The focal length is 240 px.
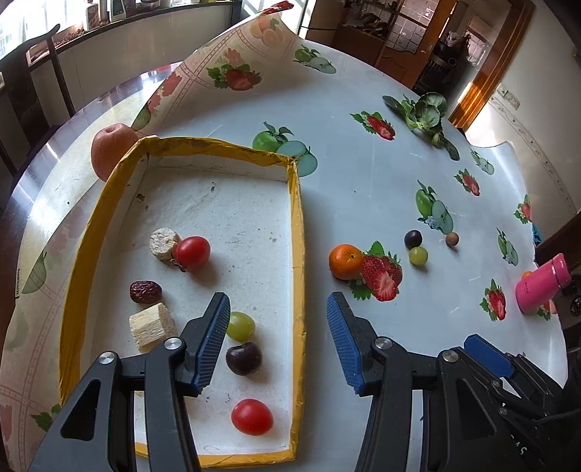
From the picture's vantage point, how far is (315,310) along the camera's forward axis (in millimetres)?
216

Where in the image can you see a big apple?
(109, 150)

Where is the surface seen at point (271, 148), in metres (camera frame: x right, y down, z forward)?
(-0.024, -0.117, 0.301)

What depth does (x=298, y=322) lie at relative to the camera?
17.4 centimetres

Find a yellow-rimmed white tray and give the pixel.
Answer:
[297, 231]

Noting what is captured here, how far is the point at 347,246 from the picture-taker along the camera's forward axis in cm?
22.9

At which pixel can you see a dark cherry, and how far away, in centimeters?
(244, 358), 15.8 centimeters

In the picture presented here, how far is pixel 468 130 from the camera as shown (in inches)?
58.82

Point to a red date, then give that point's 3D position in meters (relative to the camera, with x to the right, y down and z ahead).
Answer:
[146, 291], at (-0.119, 0.046, 0.167)

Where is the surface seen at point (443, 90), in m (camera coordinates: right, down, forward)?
(1.955, -1.813, 2.095)

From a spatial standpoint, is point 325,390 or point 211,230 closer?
point 325,390

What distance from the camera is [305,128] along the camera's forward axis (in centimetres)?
32.1

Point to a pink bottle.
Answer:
(543, 288)

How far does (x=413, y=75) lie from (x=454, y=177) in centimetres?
211.1

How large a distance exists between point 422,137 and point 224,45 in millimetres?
419

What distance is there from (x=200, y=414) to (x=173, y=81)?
40.8 centimetres

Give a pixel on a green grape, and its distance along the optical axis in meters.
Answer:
[240,325], 0.172 meters

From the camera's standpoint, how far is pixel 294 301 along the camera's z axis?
7.40 inches

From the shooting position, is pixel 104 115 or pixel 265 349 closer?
pixel 265 349

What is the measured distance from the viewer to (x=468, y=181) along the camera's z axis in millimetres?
402

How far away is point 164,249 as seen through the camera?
0.191m

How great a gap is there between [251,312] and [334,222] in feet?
0.461

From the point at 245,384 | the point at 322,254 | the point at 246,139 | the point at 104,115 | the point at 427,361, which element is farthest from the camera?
the point at 104,115
